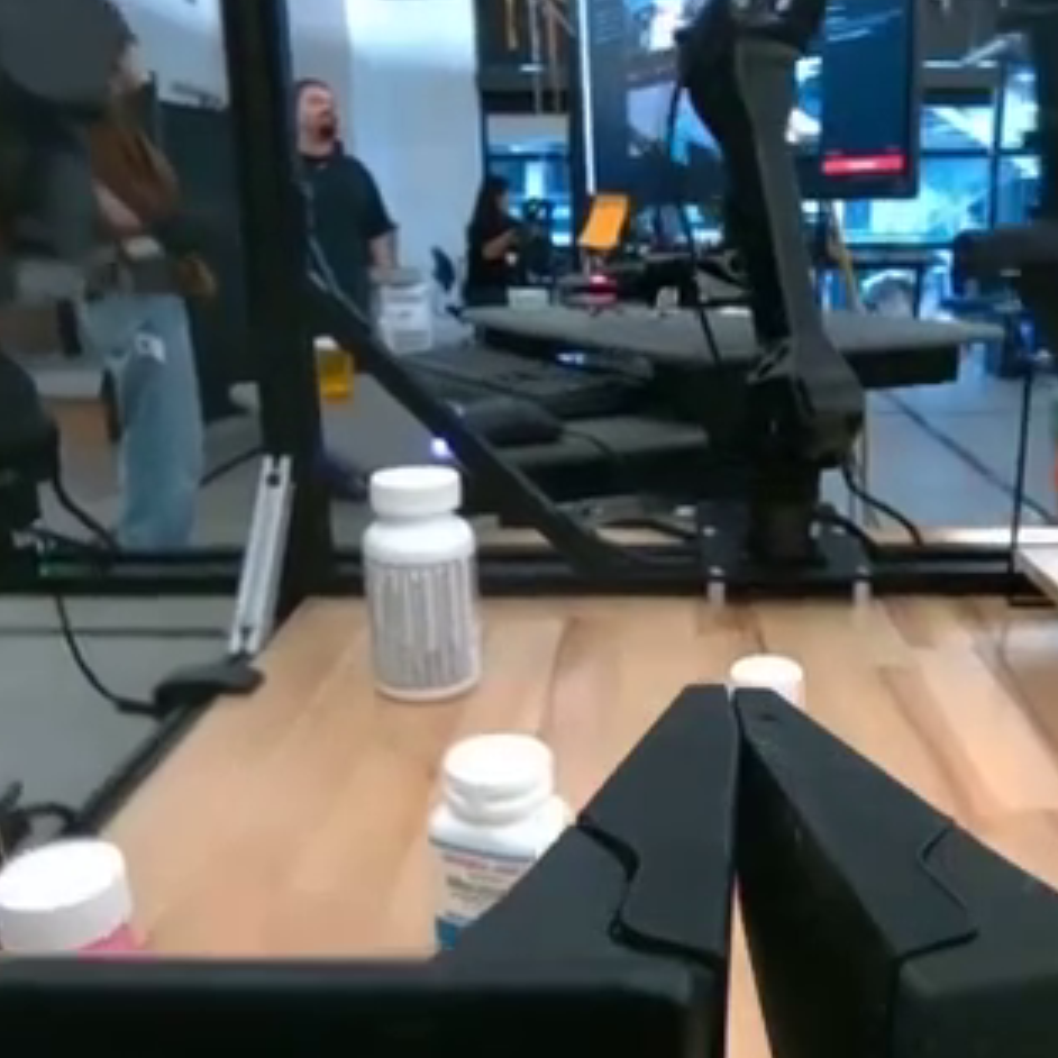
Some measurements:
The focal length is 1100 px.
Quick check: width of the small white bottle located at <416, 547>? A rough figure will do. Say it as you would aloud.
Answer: Sixty-two millimetres
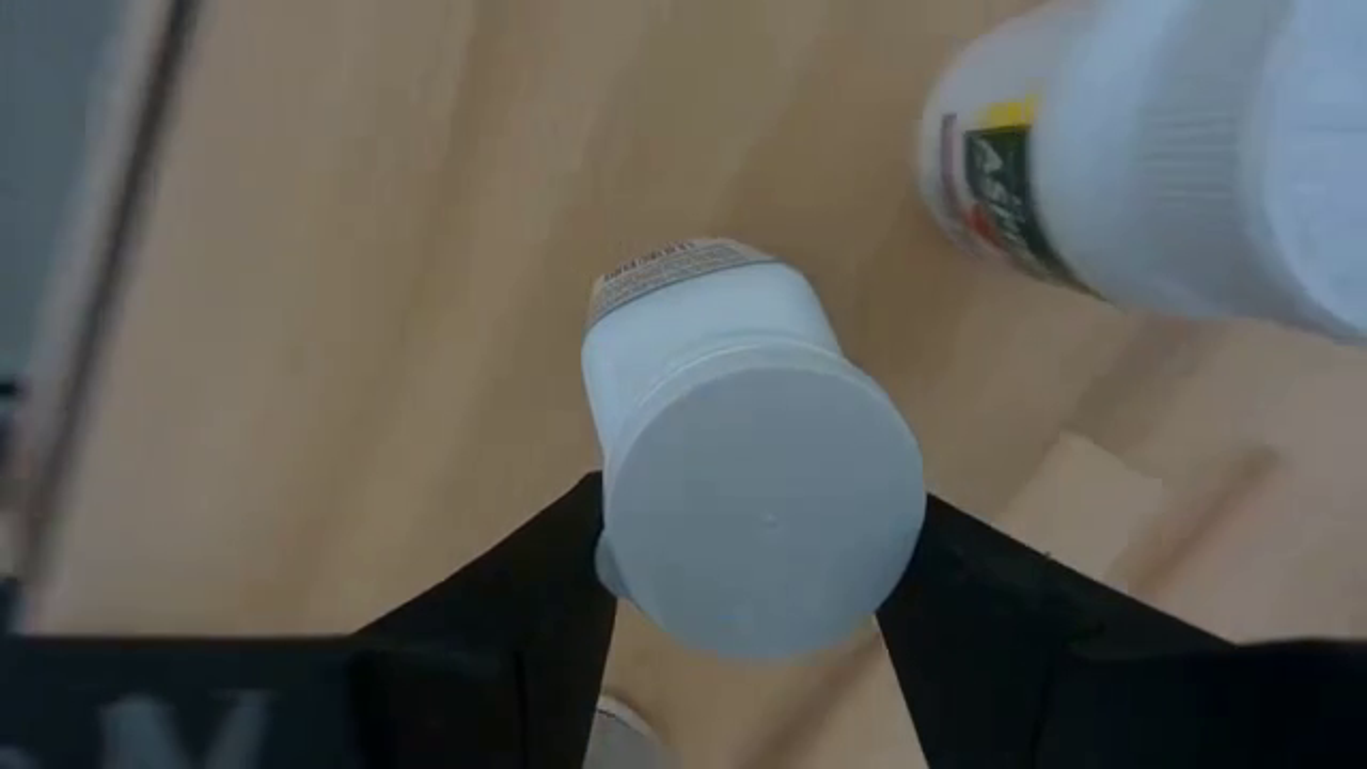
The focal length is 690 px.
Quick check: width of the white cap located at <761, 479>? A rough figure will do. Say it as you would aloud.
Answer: Thirty-nine millimetres
